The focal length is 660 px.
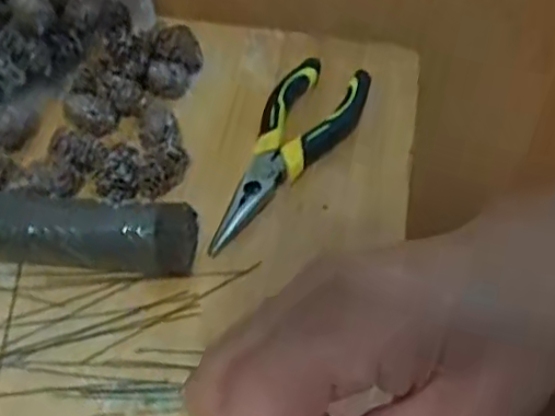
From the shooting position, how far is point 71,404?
0.962 feet

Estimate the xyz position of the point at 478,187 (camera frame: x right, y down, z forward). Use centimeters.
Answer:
(29.1, -2.9, 93.5)

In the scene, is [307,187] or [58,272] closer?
[58,272]

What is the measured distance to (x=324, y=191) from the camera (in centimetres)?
37.2

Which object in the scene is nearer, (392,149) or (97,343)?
(97,343)

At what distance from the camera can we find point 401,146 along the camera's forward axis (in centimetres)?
40.1

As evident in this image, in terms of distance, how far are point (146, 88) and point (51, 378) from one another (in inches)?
7.68

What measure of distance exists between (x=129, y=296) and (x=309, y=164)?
0.413 feet

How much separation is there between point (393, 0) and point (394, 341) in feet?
1.750

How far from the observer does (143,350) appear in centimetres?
31.1

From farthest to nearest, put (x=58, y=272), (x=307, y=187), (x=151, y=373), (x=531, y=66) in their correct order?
(x=531, y=66) > (x=307, y=187) > (x=58, y=272) > (x=151, y=373)

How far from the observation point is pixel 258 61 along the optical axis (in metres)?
0.452

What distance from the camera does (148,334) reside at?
317mm

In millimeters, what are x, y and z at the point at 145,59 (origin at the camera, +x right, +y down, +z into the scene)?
(-82, -92, 412)

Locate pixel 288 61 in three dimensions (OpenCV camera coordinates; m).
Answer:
(0.008, -0.102, 0.460)

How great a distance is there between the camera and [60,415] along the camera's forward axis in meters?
0.290

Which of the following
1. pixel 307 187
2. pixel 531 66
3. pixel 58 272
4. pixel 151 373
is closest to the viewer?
pixel 151 373

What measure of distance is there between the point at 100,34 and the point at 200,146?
4.01 inches

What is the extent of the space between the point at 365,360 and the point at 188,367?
16.4cm

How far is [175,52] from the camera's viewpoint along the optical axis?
1.364 ft

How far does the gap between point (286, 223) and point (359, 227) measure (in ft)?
0.131

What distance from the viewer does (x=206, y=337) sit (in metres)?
0.314

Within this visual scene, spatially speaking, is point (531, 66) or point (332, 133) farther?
point (531, 66)
